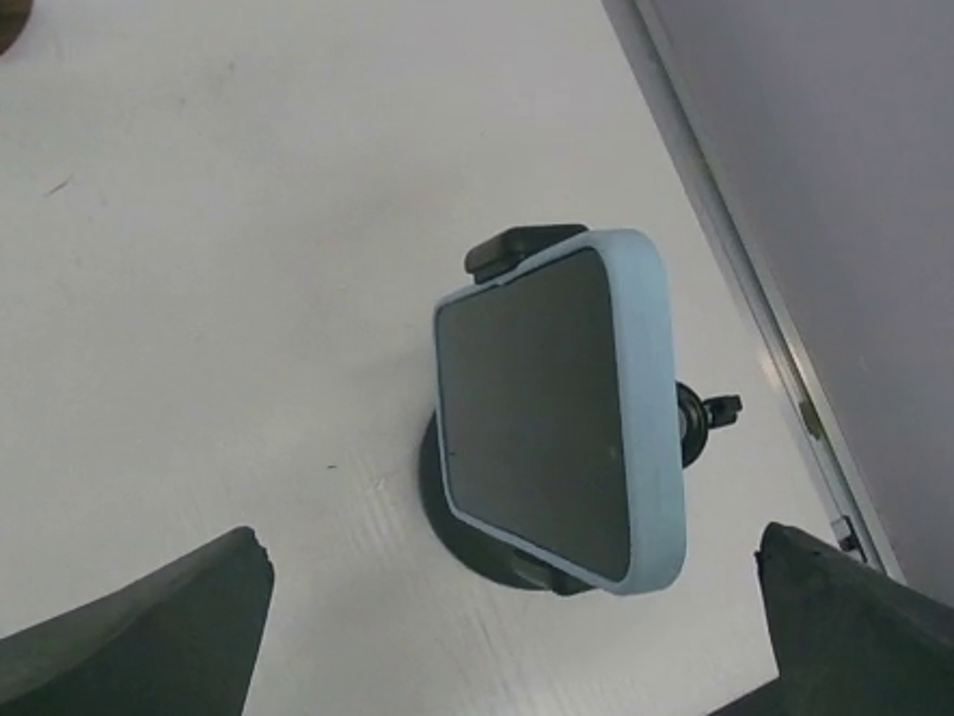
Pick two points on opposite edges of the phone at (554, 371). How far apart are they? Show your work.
Physical span ≈ 7.4 cm
Endpoints: (546, 252), (569, 572)
Span in pixels = √((569 − 546)² + (572 − 252)²) = 321 px
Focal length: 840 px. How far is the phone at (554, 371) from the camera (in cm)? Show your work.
Distance = focal length × physical span / span in pixels = 840 × 7.4 / 321 = 19.4 cm
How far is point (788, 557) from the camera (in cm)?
13.3
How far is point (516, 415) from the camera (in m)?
0.219
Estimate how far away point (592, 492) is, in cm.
17.9
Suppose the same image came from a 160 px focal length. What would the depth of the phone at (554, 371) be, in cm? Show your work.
Distance = focal length × physical span / span in pixels = 160 × 7.4 / 321 = 3.7 cm
